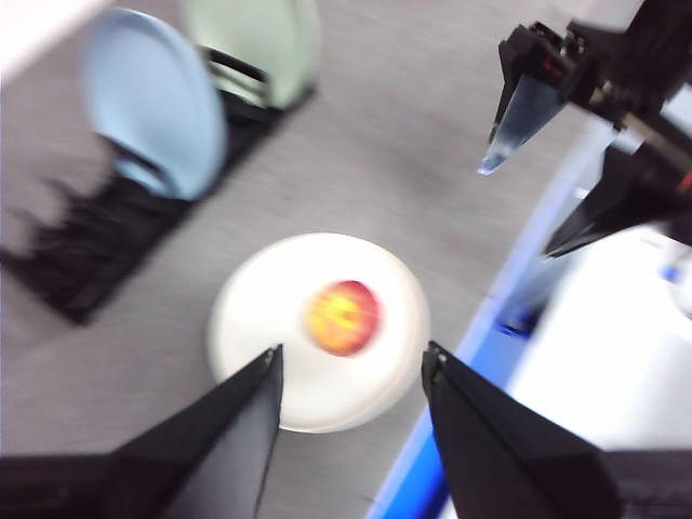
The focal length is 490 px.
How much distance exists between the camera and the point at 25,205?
608 mm

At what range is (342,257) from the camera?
51.8 cm

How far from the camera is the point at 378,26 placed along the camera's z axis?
0.72 meters

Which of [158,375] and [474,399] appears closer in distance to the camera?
[474,399]

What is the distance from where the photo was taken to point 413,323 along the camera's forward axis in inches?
19.12

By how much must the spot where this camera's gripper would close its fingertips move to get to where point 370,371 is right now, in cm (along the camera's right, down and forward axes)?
(1.6, 7.9, 33.6)

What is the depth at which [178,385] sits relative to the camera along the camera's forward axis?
0.48m

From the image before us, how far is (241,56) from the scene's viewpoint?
0.62 meters

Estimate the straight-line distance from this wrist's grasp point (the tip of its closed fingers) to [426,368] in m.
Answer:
0.02

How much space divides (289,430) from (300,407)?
24 mm

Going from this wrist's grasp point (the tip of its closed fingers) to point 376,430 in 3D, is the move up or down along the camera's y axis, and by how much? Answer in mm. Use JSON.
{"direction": "down", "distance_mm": 128}

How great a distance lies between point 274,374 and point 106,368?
17.70 inches

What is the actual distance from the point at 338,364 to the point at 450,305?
0.13 metres

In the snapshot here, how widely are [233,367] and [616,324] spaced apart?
365 millimetres

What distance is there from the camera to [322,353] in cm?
48.2

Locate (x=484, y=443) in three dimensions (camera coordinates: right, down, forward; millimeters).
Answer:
(24, 33, 89)

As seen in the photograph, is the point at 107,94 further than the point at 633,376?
Yes

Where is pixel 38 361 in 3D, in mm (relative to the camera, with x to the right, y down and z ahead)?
(-323, 104, 504)

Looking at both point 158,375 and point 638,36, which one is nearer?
point 638,36

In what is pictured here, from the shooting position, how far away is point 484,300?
19.65 inches

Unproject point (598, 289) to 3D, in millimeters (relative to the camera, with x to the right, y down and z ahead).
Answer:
(240, 28, 484)

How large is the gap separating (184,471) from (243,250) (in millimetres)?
490

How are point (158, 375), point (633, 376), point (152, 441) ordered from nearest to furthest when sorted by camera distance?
point (152, 441) < point (633, 376) < point (158, 375)

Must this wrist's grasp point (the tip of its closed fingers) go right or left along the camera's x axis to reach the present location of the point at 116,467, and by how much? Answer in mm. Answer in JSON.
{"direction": "left", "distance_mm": 27}

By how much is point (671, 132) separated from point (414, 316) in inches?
10.73

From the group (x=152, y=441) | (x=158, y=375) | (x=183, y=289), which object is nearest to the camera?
(x=152, y=441)

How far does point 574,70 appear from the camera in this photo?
0.30 m
